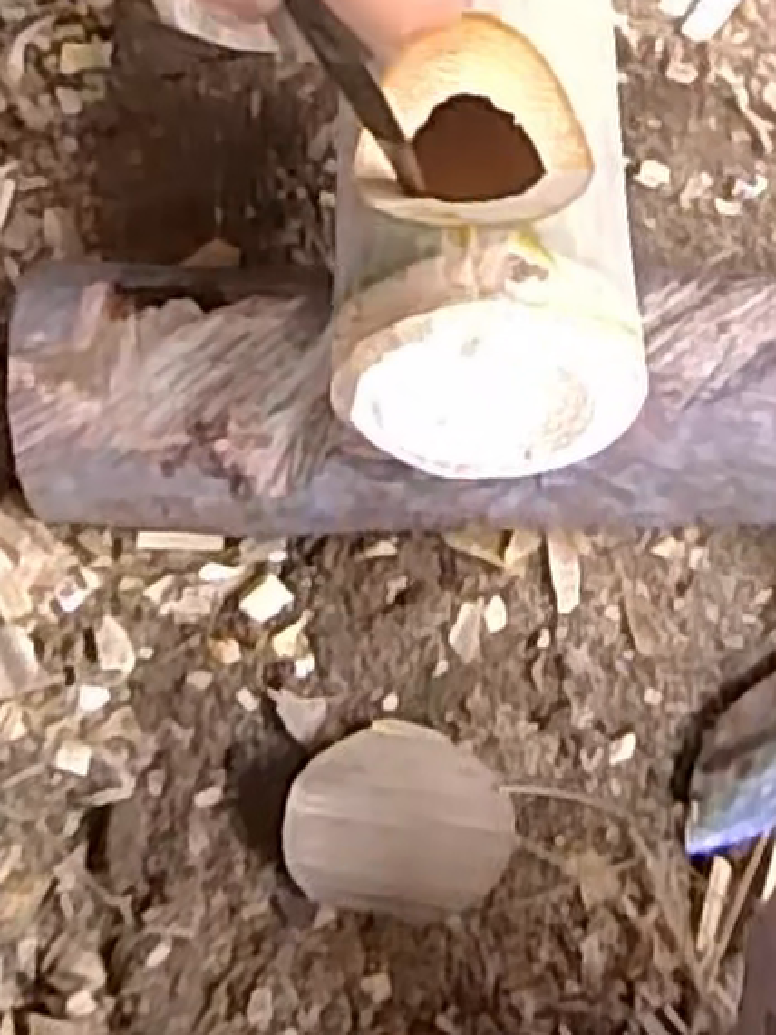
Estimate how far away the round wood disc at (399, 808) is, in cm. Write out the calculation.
Edge pixels: (281, 822), (515, 822)
True size ≈ 6.4 cm
Size in the image = 515 - 281 = 234 px
Focal length ≈ 1460 px
Distance from the camera = focal length * true size / size in the image = 1460 * 6.4 / 234 = 39.9 cm
